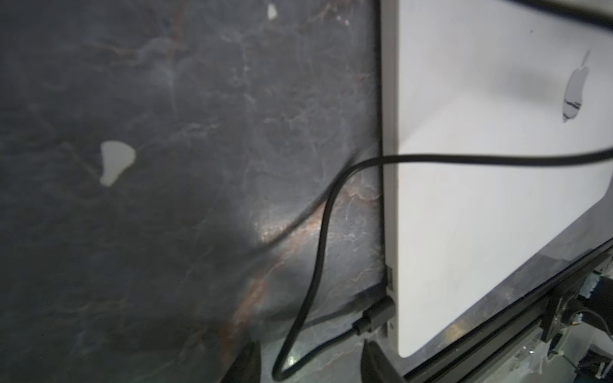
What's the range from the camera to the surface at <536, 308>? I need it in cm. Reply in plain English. The surface at <536, 308> has a depth from the camera of 27.3 centimetres.
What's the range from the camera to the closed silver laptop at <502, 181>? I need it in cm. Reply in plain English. The closed silver laptop at <502, 181> has a depth from the camera of 13.8 centimetres.
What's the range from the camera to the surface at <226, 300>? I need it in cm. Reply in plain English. The surface at <226, 300> has a depth from the camera of 8.7 centimetres.
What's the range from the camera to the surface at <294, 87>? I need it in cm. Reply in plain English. The surface at <294, 87> has a depth from the camera of 8.3 centimetres.
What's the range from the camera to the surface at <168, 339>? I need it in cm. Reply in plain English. The surface at <168, 339> has a depth from the camera of 8.0 centimetres.
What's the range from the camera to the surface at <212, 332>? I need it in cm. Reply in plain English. The surface at <212, 332> has a depth from the camera of 8.7 centimetres.
